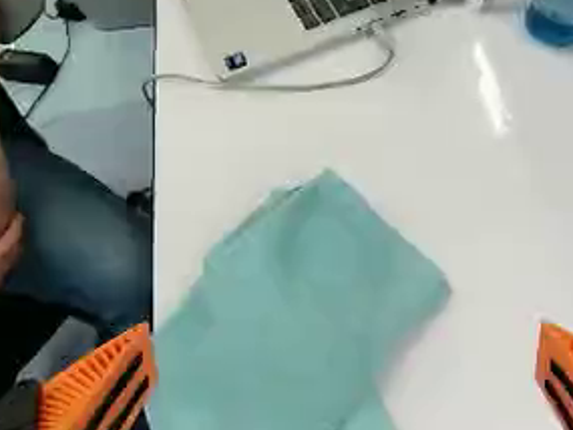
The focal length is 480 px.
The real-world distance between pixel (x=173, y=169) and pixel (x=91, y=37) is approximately 1494 mm.
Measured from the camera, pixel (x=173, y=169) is 432 mm away.
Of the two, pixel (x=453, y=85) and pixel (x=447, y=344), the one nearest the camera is pixel (x=447, y=344).
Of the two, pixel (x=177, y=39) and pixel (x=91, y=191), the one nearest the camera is pixel (x=177, y=39).
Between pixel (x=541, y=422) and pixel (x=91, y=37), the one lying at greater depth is pixel (x=91, y=37).
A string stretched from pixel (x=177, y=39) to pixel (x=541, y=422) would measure 466 mm.
